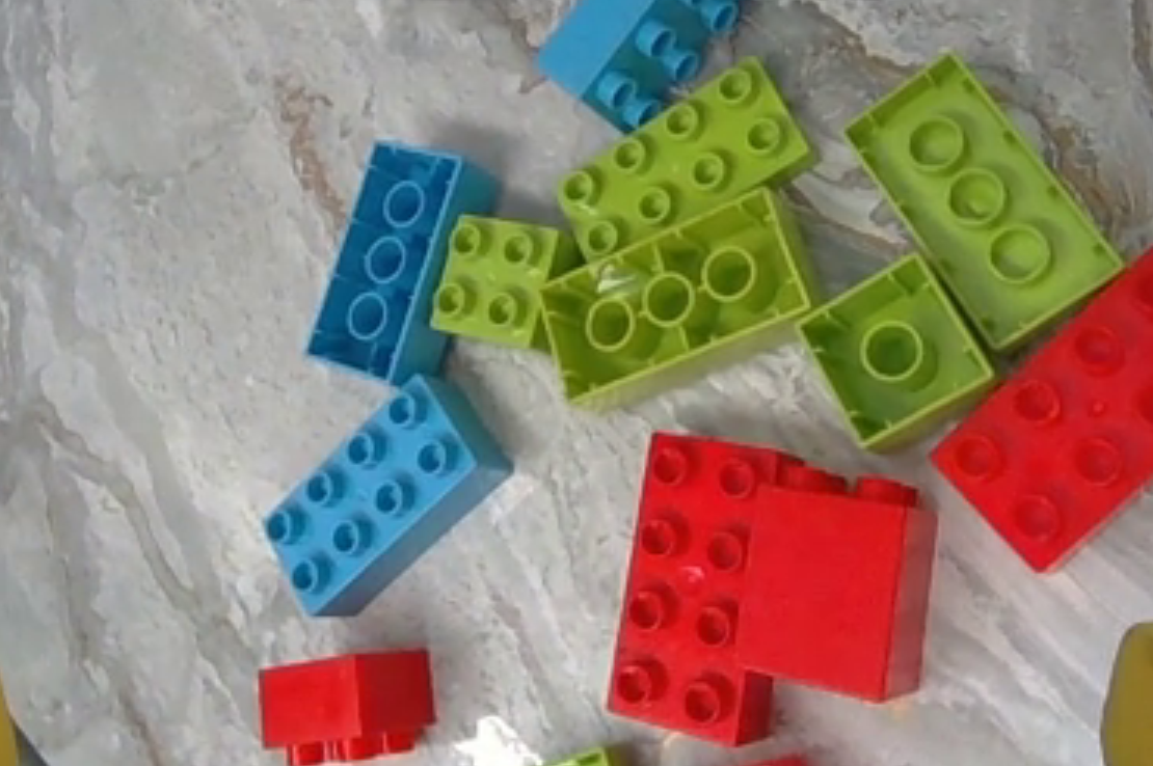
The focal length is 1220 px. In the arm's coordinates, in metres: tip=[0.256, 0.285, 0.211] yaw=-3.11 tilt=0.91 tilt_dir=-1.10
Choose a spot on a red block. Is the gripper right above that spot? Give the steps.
Red block: pixel (774, 590)
Spot straight below the gripper: (1001, 679)
Error right in the image ≈ -0.036 m
Error up in the image ≈ 0.018 m
Image right, in the arm's axes = (cos(yaw), sin(yaw)) = (cos(-3.11), sin(-3.11)) = (-1.000, -0.032)
Image up, in the arm's axes = (-sin(yaw), cos(yaw)) = (0.032, -1.000)
Move = error right × image right + error up × image up = -0.036 × (-1.000, -0.032) + 0.018 × (0.032, -1.000) = (0.037, -0.017) m
Goal = tip + move = (0.256, 0.285) + (0.037, -0.017) = (0.293, 0.268) m
Distance to move = √(0.037² + (-0.017)²) = 0.041 m
Lined up (within 0.02 m)? 0.041 ≥ 0.02, so no
